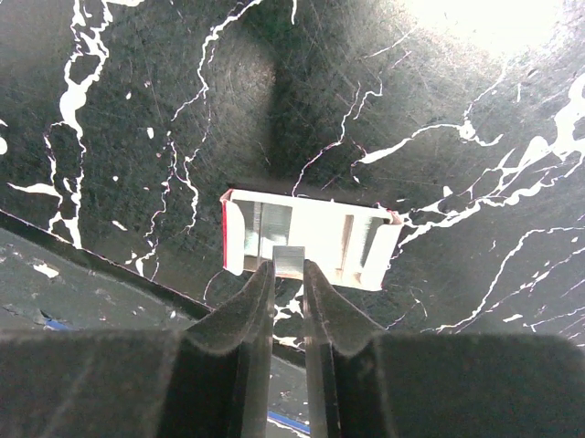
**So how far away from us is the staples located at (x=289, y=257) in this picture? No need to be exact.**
Estimated at 15 centimetres.

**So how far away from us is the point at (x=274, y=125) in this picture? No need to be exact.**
Estimated at 14 centimetres.

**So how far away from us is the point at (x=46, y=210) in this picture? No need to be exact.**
Estimated at 17 centimetres.

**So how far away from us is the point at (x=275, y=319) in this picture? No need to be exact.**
Estimated at 20 centimetres.

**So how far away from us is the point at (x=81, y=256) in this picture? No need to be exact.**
Estimated at 19 centimetres.

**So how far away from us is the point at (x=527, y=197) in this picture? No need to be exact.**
Estimated at 14 centimetres.

